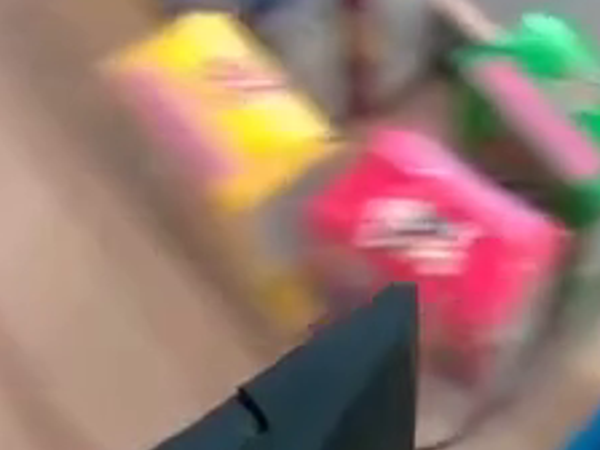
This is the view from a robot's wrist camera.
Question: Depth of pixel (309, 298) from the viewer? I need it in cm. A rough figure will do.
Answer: From the lens, pixel (309, 298) is about 34 cm away.

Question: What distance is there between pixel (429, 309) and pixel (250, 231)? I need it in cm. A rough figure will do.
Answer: The segment joining pixel (429, 309) and pixel (250, 231) has a length of 6 cm.

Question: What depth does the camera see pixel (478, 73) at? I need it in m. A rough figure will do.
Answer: Pixel (478, 73) sits 0.29 m from the camera.

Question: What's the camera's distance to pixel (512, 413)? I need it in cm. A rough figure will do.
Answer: Measured from the camera, pixel (512, 413) is 36 cm away.

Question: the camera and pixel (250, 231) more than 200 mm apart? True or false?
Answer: True.

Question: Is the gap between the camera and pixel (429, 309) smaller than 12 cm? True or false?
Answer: False.

